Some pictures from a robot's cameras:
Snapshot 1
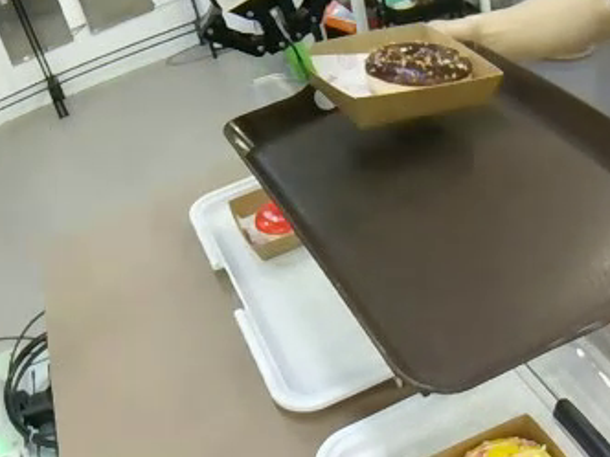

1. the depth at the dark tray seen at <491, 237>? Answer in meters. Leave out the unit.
0.46
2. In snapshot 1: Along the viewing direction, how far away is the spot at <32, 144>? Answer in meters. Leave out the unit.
3.40
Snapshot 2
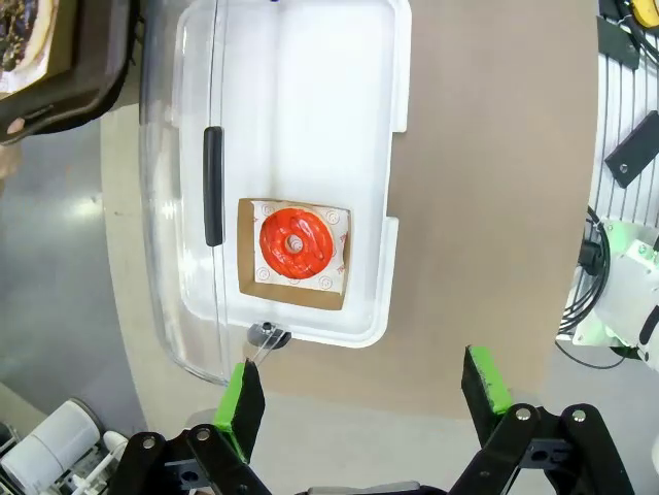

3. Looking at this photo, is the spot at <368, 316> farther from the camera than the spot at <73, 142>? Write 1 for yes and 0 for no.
0
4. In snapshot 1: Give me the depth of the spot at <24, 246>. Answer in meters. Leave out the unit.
2.57
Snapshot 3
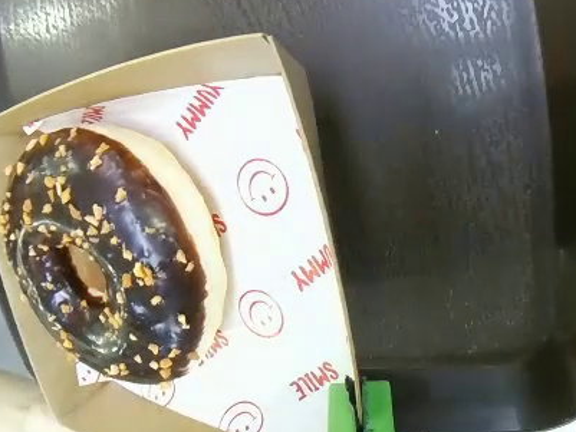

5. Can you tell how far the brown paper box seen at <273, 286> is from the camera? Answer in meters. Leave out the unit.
0.15
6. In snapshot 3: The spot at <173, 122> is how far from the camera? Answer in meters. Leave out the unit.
0.15
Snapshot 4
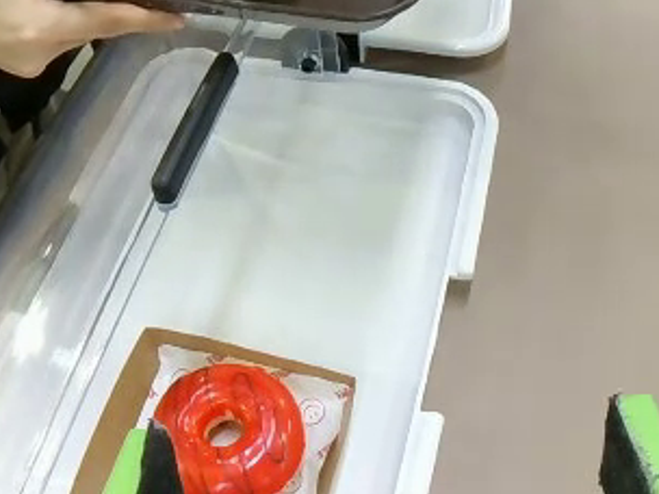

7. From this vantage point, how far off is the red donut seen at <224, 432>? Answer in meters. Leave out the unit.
0.46
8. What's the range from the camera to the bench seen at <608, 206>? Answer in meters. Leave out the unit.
0.57
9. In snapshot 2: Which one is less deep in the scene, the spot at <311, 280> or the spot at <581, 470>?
spot at <581, 470>
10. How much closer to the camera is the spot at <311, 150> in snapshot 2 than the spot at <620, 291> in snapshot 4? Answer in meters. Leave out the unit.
0.09
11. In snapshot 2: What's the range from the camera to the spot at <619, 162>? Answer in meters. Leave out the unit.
0.47
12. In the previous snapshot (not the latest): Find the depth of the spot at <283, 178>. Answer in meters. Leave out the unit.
0.14
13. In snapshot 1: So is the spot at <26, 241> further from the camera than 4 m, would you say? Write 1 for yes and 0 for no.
0
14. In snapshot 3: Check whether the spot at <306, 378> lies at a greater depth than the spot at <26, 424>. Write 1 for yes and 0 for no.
0
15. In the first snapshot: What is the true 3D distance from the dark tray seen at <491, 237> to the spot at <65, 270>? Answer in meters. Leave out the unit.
0.71
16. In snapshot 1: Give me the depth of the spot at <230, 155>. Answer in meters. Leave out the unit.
2.79
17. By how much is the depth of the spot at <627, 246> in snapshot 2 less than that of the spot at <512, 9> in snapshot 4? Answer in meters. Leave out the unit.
0.21
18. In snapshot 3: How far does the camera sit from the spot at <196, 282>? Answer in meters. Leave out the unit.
0.14
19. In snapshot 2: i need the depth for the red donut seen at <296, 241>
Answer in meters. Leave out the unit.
0.46
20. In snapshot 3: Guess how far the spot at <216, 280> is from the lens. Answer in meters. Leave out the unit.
0.15
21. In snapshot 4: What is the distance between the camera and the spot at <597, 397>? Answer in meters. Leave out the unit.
0.49
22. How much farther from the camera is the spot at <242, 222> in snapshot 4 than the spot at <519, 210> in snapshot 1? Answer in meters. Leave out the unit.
0.10
